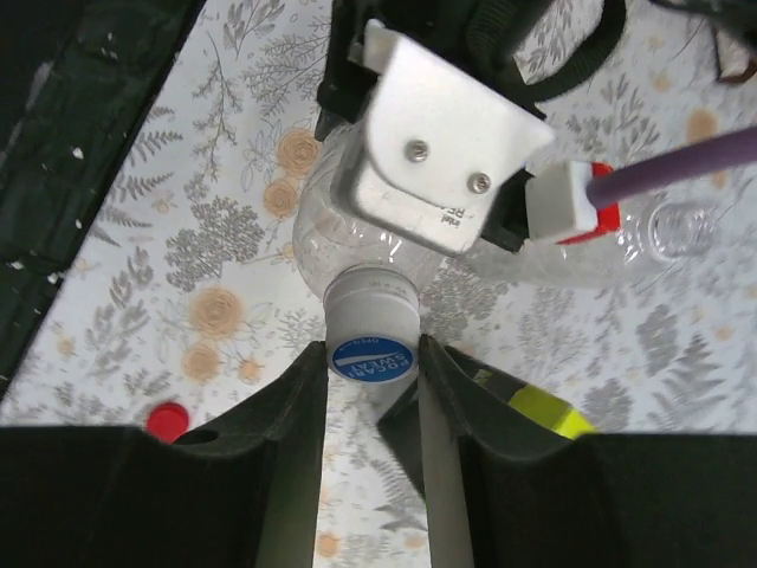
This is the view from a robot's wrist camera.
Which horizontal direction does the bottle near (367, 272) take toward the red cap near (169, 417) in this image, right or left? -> Left.
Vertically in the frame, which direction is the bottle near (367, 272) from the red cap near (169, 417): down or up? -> Up.
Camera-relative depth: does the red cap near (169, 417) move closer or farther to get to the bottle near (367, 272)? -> Closer.
